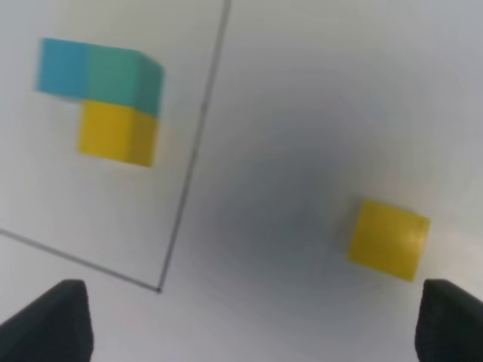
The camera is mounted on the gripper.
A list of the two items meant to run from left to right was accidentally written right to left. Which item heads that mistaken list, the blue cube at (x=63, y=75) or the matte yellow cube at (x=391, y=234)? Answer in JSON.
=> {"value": "the matte yellow cube"}
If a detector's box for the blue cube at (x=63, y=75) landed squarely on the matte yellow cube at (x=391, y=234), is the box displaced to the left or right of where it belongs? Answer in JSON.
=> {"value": "right"}
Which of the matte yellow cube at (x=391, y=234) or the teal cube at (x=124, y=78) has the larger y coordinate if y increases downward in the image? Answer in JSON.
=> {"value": "the matte yellow cube"}
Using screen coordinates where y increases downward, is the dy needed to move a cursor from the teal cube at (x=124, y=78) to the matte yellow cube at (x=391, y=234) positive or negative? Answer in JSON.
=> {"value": "positive"}
